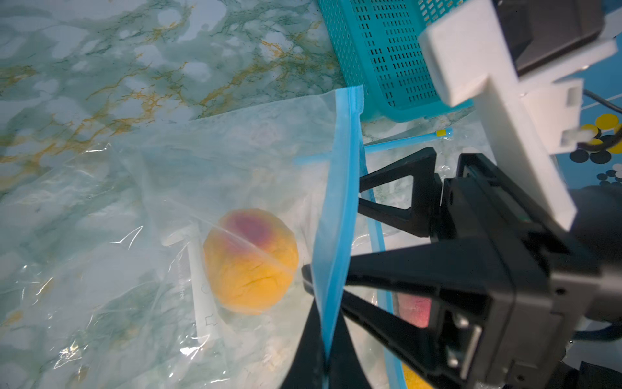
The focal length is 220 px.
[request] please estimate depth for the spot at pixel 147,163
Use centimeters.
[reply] The camera is 25.9 centimeters from the spot at pixel 147,163.
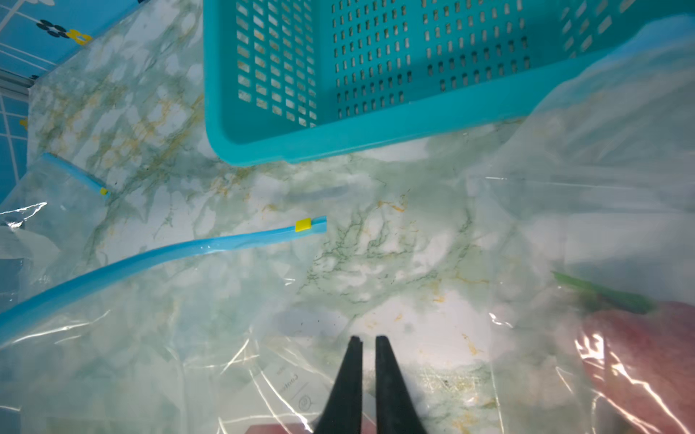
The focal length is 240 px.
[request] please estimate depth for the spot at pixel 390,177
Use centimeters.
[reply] The camera is 22.2 centimeters from the spot at pixel 390,177.
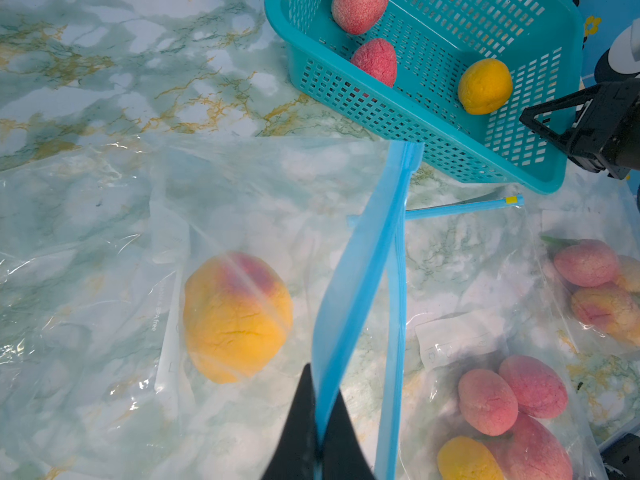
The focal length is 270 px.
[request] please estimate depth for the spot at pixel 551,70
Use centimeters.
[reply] The camera is 35.9 centimeters from the spot at pixel 551,70.
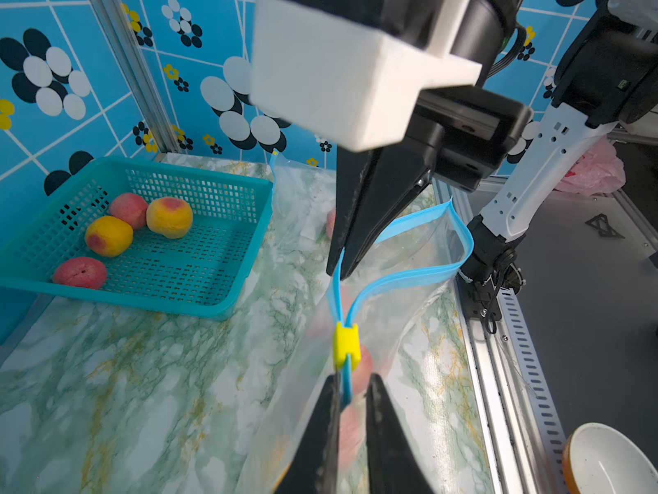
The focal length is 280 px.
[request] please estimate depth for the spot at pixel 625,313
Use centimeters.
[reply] The camera is 52.1 centimeters from the spot at pixel 625,313.
